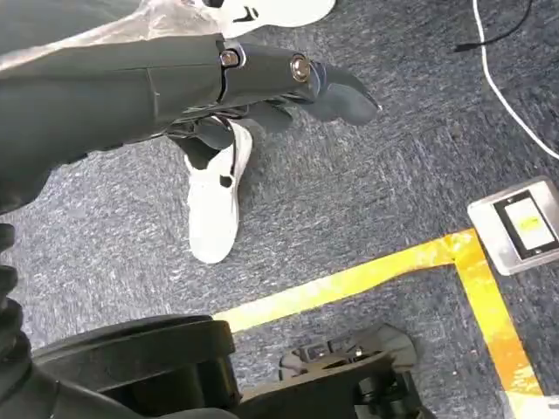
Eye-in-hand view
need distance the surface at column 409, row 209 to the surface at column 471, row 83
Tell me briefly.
~9.1 inches
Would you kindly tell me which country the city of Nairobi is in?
Nairobi is in Kenya.
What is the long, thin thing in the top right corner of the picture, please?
A white cable
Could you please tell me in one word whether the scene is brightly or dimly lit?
Brightly
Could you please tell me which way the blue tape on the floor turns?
The tape is yellow, not blue.
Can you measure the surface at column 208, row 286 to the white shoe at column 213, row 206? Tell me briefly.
About 6.4 inches.
